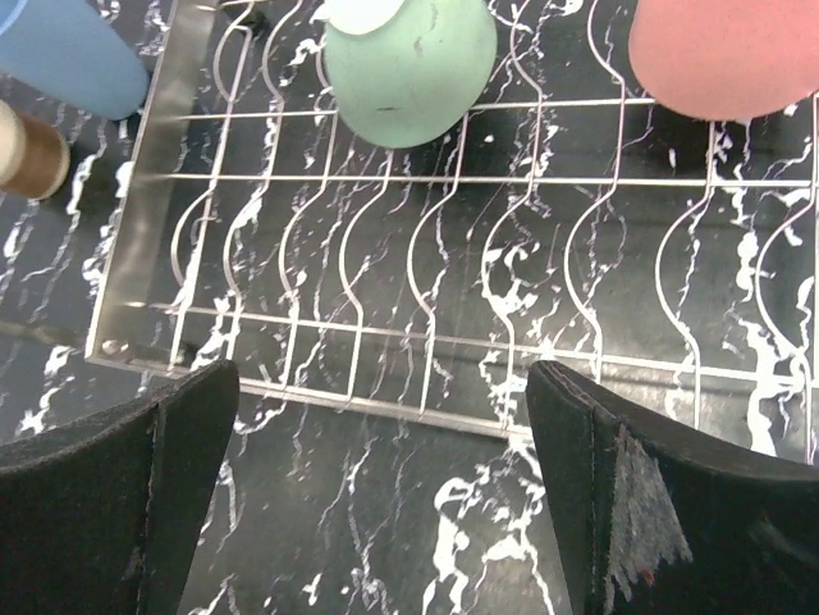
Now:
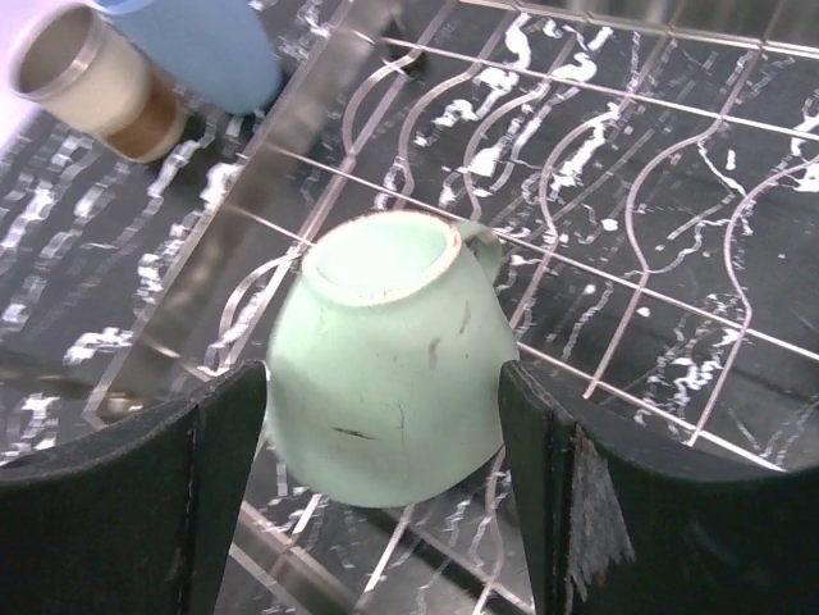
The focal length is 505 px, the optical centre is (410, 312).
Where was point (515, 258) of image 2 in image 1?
hidden
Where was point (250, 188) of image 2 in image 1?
[156, 152]
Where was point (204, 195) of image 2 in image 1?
[119, 194]
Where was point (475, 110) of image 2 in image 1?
[318, 43]
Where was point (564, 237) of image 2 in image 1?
hidden
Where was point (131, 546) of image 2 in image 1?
on the gripper
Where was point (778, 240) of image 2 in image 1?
[562, 53]
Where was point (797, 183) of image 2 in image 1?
[562, 10]
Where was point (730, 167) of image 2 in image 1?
[515, 15]
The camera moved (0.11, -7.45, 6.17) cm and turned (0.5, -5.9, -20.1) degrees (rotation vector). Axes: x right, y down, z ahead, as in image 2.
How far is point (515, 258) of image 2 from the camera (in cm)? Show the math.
Match in image 1: hidden, so can't triangulate
Depth ≈ 26.6 cm
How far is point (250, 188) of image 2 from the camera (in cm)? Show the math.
Match in image 1: (156, 152)
Lens distortion: small
With the camera's turn undone = (156, 152) rotated by (-0.5, 5.9, 20.1) degrees = (283, 97)
Shift in y = 97 − 188 = -91 px
Pixels from centre = 97 − 312 = -215 px
Depth = (focal length × move down − pixels from centre × move ahead) / shift = (505 × (-7.45) − (-215) × 6.17) / (-91) = (-3762.25 − (-1326.55)) / (-91) = -2435.7 / (-91) = 26.8 cm
